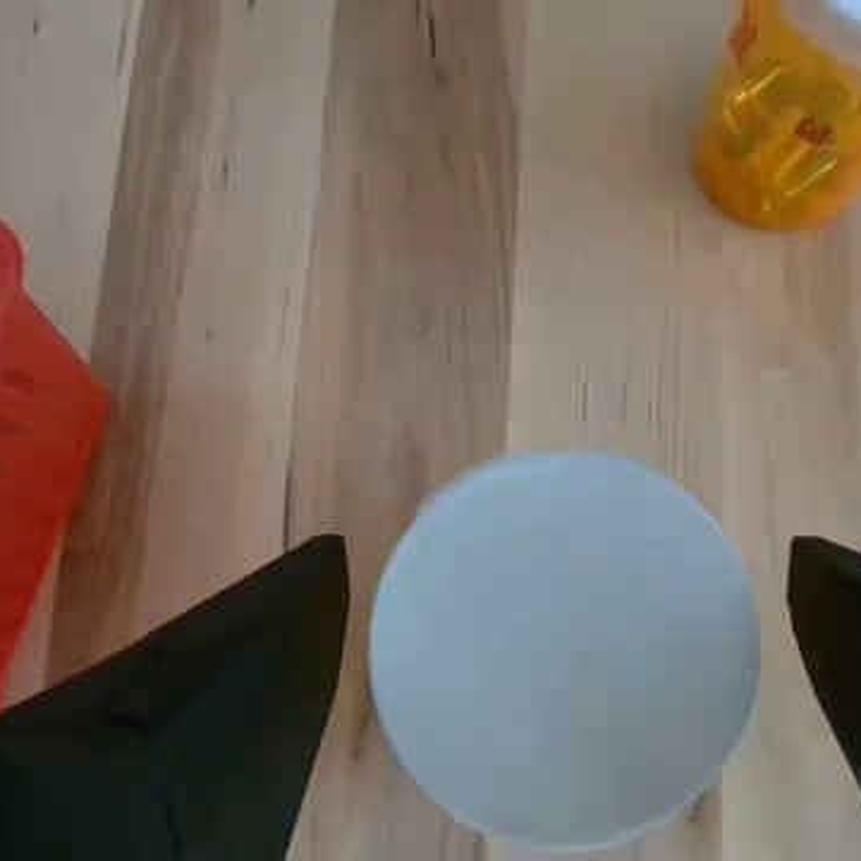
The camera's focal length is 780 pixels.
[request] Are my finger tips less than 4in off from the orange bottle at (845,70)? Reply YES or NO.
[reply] YES
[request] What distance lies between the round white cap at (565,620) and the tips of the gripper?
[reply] 0.022m
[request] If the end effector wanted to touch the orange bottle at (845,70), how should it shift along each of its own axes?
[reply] 0.038m to the right, 0.065m up, 0.027m forward
